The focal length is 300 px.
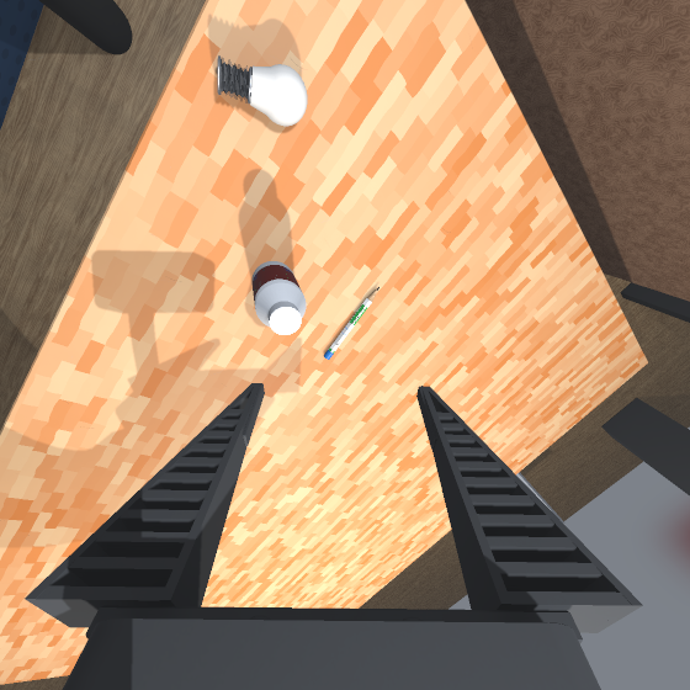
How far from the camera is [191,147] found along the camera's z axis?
28.2 centimetres

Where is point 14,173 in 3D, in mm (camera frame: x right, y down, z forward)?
(-789, -410, 720)

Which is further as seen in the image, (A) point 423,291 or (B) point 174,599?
(A) point 423,291

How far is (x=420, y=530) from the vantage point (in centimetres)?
87.4

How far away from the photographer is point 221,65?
0.785ft

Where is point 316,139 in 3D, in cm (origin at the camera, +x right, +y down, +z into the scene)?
(-3.0, -20.9, 30.8)

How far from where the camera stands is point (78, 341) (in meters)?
0.34

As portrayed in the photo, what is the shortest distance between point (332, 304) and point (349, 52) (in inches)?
10.01

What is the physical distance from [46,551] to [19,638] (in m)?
0.29

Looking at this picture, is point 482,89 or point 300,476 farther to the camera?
point 300,476

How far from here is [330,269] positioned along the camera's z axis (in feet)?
1.26

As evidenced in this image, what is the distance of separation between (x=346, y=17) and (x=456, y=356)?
0.46 m

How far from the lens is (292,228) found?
345 millimetres

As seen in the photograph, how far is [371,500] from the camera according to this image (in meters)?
0.71

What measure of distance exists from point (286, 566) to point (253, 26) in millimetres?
956

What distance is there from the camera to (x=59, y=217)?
2.579 feet

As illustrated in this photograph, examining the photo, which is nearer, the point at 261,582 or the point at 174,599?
the point at 174,599
